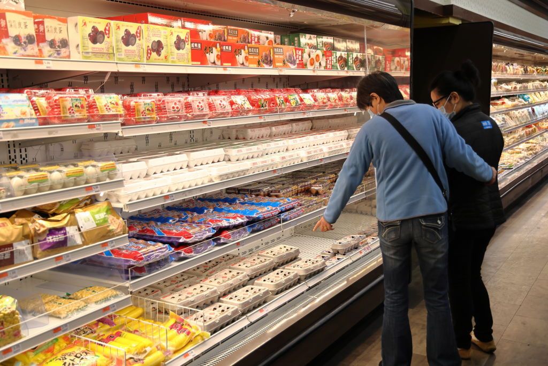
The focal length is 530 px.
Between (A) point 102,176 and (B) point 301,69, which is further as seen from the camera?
(B) point 301,69

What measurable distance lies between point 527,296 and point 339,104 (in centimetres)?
222

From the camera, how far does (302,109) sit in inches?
147

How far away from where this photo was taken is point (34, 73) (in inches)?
99.4

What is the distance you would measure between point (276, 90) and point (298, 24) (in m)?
0.89

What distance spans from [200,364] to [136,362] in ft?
1.18

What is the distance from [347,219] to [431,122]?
2301mm

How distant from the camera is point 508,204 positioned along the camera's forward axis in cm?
696

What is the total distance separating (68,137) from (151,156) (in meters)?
0.52

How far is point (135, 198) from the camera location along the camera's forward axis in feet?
8.04

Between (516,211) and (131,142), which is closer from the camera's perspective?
(131,142)

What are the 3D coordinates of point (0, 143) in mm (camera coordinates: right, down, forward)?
(-1275, -182, 2445)

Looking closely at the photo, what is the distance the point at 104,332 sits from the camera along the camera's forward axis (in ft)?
7.96

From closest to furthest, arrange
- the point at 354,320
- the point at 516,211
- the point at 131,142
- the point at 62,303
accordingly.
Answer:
the point at 62,303, the point at 131,142, the point at 354,320, the point at 516,211

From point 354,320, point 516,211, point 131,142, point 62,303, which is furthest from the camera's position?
point 516,211

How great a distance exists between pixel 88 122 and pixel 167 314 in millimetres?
1117

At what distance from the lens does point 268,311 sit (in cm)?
297

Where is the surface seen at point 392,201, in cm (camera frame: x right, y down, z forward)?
(60, 9, 267)

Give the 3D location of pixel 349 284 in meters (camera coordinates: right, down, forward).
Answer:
(0.51, 0.69, 3.57)

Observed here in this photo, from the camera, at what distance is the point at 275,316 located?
2.98 metres

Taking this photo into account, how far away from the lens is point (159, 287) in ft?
9.96

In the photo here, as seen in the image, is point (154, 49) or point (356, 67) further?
point (356, 67)

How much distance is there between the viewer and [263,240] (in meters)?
4.12
